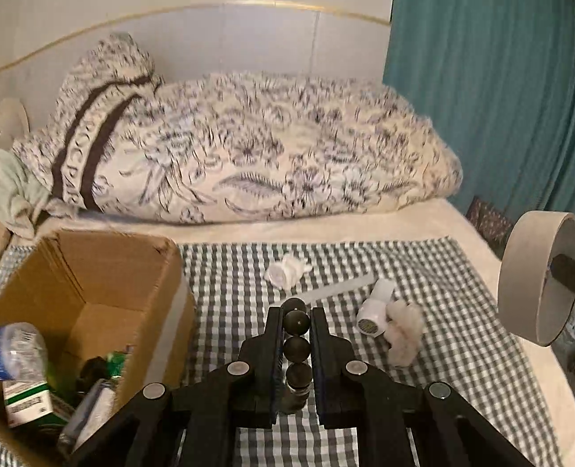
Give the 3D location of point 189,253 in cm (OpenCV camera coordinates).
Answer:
(-18.0, 3.5, 48.4)

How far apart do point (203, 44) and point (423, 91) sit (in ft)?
3.520

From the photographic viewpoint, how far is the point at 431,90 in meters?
1.134

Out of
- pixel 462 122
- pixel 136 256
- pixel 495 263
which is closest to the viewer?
pixel 136 256

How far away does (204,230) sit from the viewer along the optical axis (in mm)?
551

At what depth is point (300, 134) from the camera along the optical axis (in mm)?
612

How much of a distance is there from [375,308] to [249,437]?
24.3 cm

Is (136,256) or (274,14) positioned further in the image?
(274,14)

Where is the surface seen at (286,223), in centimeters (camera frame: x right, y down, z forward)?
(-0.2, -2.1, 58.5)

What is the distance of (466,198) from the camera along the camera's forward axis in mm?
1596

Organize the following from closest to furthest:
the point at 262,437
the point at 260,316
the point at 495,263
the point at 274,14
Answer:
the point at 262,437 → the point at 260,316 → the point at 495,263 → the point at 274,14

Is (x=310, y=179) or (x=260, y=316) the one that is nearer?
(x=260, y=316)

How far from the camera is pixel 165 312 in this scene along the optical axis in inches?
9.50

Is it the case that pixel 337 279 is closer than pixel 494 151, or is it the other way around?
pixel 337 279

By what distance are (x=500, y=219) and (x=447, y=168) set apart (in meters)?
1.365

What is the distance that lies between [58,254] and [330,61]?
47.18 inches

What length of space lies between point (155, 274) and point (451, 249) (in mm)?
551

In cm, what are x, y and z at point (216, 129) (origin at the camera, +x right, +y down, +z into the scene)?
(-15.1, -22.2, 54.1)

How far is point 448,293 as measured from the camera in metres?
0.424

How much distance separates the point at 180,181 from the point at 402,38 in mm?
1214

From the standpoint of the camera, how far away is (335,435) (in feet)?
0.824

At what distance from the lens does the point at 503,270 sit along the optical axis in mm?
107

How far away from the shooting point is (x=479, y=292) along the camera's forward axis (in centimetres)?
41.9
